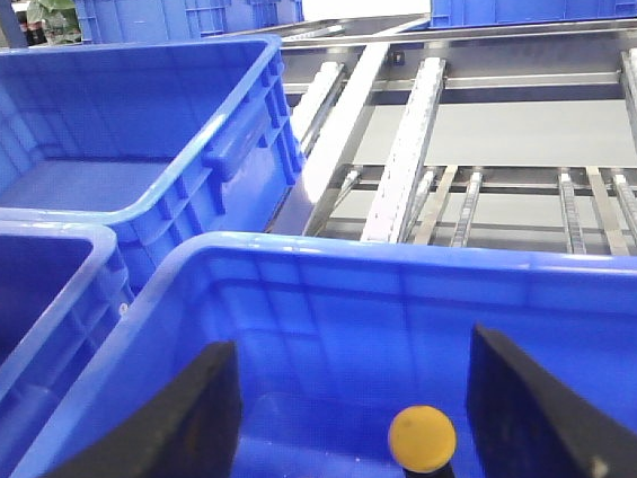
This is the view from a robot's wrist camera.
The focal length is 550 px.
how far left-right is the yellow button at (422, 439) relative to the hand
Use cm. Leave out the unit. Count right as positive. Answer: 4.3
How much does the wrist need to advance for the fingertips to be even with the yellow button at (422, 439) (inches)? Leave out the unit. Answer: 6.3
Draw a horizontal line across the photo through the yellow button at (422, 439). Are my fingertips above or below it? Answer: above
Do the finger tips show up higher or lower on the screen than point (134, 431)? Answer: higher
